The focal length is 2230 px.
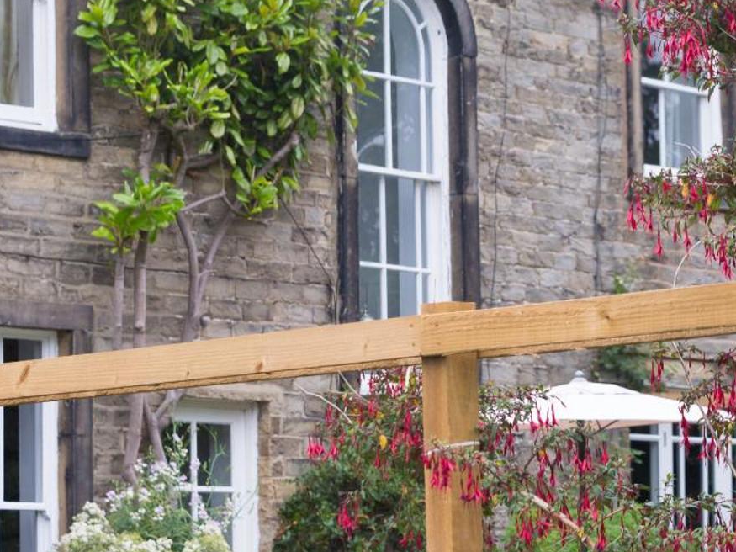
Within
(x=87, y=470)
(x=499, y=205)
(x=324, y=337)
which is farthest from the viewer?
(x=499, y=205)

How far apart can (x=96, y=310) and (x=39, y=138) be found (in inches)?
44.3

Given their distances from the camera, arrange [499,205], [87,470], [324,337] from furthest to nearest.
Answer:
[499,205]
[87,470]
[324,337]

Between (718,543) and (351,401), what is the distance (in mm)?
1266

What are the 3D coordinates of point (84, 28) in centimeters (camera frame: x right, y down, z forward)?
(-174, -153, 1384)

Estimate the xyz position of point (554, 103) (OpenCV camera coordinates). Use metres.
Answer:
(1.41, -1.30, 16.78)

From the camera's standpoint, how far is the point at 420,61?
16.2 m

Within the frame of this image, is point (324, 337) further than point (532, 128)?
No

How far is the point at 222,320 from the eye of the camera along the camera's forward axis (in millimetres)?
14472

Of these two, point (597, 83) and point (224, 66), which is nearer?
point (224, 66)

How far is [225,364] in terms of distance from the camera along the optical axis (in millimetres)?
5753

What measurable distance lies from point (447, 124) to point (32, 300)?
3.90 meters

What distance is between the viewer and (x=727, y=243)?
5921 millimetres

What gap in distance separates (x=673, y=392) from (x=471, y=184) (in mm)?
2110

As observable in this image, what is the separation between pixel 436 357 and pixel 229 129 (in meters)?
9.16

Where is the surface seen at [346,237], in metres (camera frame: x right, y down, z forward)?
(-0.15, -0.26, 15.26)

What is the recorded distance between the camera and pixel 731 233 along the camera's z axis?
597cm

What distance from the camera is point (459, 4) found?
16095mm

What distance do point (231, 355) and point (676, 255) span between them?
1194cm

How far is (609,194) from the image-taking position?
17.1 m

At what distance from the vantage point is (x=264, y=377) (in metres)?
5.77

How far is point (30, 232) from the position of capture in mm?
13613

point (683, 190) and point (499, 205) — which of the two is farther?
point (499, 205)
